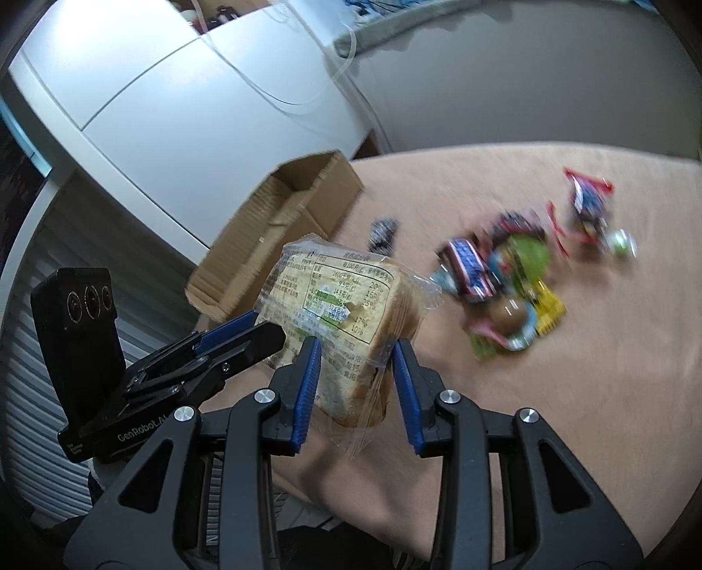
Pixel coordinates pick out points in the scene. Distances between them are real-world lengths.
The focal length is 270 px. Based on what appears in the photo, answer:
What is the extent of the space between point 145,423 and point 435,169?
1.151 ft

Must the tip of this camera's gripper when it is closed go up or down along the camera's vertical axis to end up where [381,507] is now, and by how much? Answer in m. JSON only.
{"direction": "down", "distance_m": 0.122}

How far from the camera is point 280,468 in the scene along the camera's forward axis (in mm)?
186

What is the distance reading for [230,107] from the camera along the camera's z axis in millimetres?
422

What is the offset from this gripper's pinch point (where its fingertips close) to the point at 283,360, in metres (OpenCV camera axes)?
(-0.040, 0.009, 0.011)

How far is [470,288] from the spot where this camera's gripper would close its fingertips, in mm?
97

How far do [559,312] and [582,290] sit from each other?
31 mm

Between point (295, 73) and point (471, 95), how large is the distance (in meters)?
0.456

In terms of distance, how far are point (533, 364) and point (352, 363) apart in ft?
0.411

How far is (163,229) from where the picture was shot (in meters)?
0.361

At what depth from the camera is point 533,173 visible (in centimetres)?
22.1

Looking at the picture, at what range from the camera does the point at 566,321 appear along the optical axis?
0.470 ft

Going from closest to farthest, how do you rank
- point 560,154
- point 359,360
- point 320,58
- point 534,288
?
1. point 359,360
2. point 534,288
3. point 560,154
4. point 320,58

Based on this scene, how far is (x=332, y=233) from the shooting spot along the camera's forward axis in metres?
0.330

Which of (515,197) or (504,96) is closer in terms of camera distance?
(515,197)

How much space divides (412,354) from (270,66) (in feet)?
2.208

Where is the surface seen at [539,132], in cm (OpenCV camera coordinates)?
(50.0, -39.2, 52.3)

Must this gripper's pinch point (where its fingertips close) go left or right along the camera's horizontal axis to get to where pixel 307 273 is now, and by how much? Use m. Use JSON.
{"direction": "left", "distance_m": 0.027}

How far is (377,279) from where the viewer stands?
0.118 m

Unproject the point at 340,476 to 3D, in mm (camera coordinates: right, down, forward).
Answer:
(-10, 150, 162)

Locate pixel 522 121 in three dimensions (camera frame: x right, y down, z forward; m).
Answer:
(0.448, -0.415, 0.526)

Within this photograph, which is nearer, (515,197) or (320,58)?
(515,197)

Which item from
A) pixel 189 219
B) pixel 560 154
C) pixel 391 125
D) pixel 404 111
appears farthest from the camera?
pixel 391 125

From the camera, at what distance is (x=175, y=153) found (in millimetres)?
359

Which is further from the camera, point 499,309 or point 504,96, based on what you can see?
point 504,96

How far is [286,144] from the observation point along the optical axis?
547 mm

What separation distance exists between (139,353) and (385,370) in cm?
58.8
